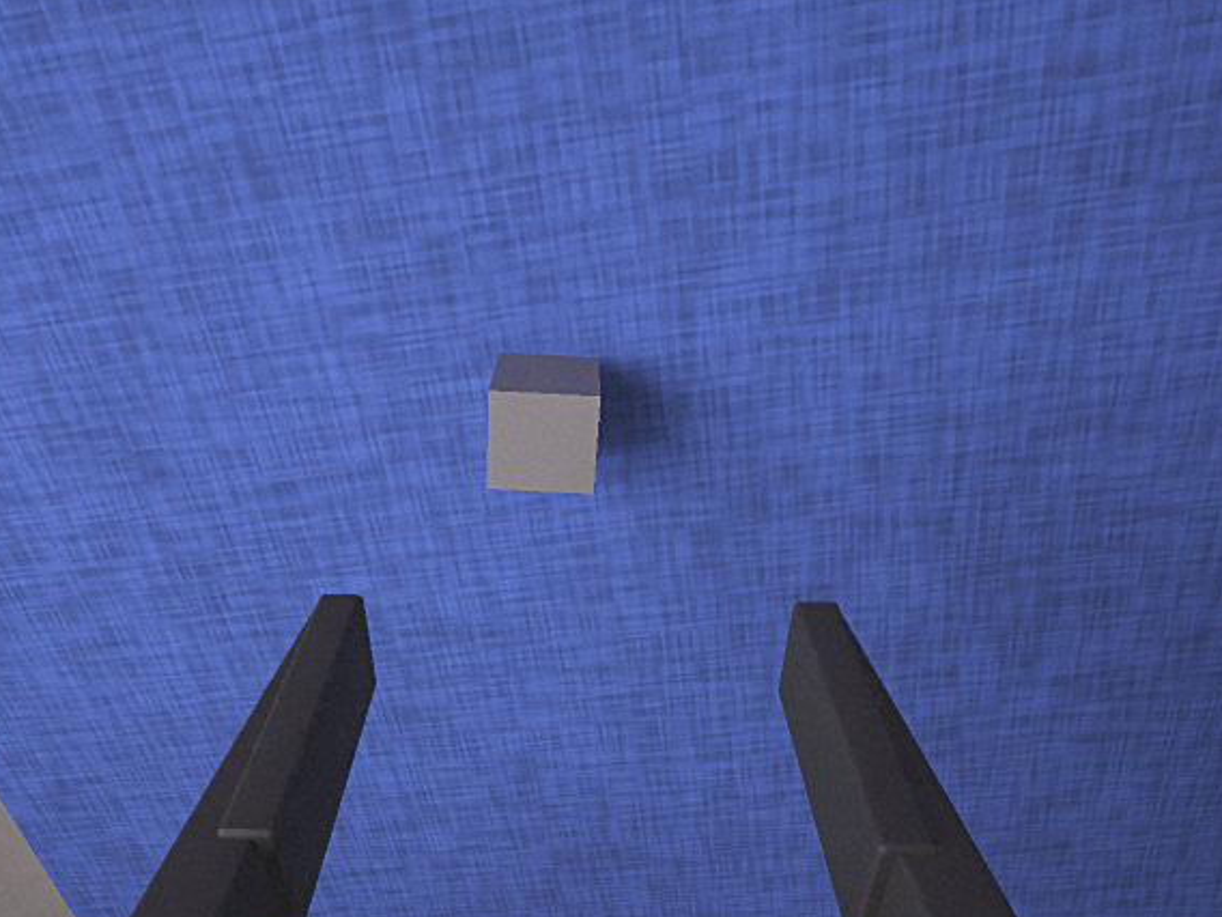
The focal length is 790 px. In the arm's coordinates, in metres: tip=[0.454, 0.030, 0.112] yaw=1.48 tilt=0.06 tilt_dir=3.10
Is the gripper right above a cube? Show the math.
Cube: at (543, 422)
Where the gripper would land: (579, 460)
Error right in the image: about -0.008 m
Error up in the image: about 0.009 m
Image right, in the arm's axes = (cos(yaw), sin(yaw)) = (cos(1.48), sin(1.48)) = (0.091, 0.996)
Image up, in the arm's axes = (-sin(yaw), cos(yaw)) = (-0.996, 0.091)
Move = error right * image right + error up * image up = -0.008 * (0.091, 0.996) + 0.009 * (-0.996, 0.091) = (-0.010, -0.007) m
Goal = tip + move = (0.454, 0.030) + (-0.010, -0.007) = (0.444, 0.023) m
Length of the move = sqrt((-0.010)^2 + (-0.007)^2) = 0.012 m
Lined up (within 0.02 m)? 0.012 < 0.02, so yes
